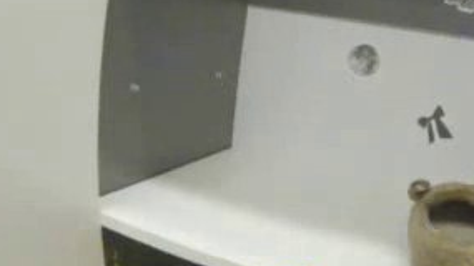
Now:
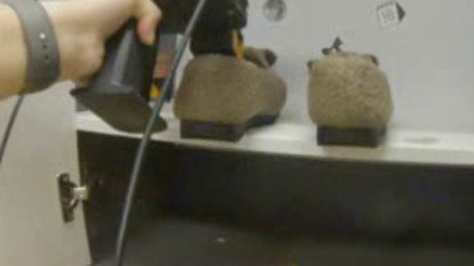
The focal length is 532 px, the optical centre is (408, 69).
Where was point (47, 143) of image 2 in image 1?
[62, 251]
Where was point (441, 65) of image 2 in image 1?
out of view
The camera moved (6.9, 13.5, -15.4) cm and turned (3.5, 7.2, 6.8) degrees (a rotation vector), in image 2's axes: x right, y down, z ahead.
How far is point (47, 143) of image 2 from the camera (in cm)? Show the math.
Match in image 1: (62, 251)
Lens distortion: too large to triangulate
Estimated depth ≈ 44.6 cm
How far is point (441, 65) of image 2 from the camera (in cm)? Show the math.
Match in image 1: out of view, so can't triangulate
Estimated depth ≈ 73.3 cm
